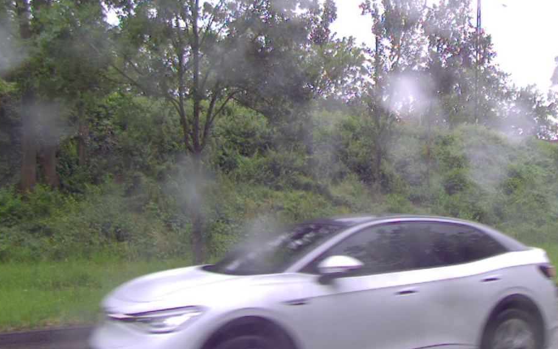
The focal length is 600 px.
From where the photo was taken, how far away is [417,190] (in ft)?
81.3

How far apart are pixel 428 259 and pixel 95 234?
1261 centimetres

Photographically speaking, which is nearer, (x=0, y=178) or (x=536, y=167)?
(x=0, y=178)

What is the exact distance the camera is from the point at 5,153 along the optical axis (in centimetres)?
1960

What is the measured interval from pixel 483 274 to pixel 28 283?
8989 millimetres

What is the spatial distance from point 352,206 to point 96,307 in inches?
489

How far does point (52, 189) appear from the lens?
59.3 ft

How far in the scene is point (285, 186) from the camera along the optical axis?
20.9m

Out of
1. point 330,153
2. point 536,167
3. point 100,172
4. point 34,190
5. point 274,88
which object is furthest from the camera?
point 536,167

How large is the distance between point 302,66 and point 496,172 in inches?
770

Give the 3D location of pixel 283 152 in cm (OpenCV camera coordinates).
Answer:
(19, -78, 2265)

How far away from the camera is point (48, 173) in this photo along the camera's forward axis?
18256 millimetres

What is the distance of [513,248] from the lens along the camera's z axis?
574 cm

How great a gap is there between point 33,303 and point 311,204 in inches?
496

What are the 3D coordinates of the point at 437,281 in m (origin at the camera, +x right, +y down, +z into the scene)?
(1.40, 0.90, 5.13)

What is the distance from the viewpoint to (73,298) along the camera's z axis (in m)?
9.77

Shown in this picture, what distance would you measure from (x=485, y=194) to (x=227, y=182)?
10.9m

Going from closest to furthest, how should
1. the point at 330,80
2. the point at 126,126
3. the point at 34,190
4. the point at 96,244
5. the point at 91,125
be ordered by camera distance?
the point at 126,126 < the point at 96,244 < the point at 34,190 < the point at 91,125 < the point at 330,80

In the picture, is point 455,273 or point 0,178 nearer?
point 455,273

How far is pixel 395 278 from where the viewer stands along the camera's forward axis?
4.99m

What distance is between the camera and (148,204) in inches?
752

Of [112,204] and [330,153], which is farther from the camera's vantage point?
[330,153]

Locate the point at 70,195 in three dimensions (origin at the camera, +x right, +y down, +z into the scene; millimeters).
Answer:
(-5773, 571, 17224)
